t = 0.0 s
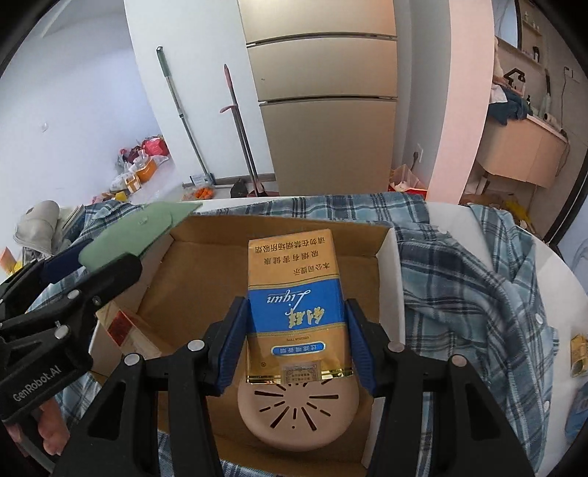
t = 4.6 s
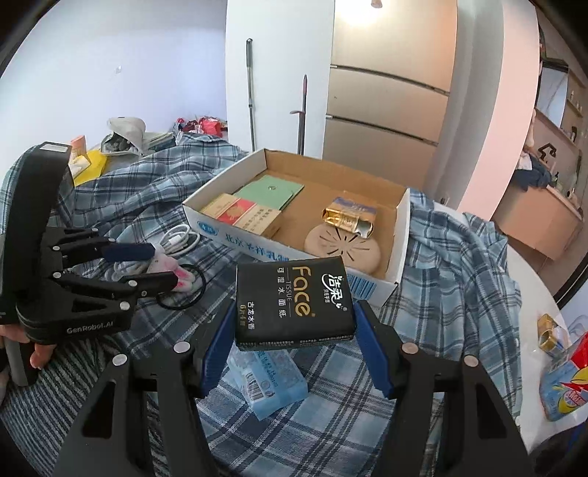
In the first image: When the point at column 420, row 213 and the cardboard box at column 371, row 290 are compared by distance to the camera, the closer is the cardboard box at column 371, row 290.
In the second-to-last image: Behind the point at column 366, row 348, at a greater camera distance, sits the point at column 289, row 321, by 3.1 centimeters.
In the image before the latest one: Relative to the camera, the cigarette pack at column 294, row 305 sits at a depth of 11.3 centimeters.
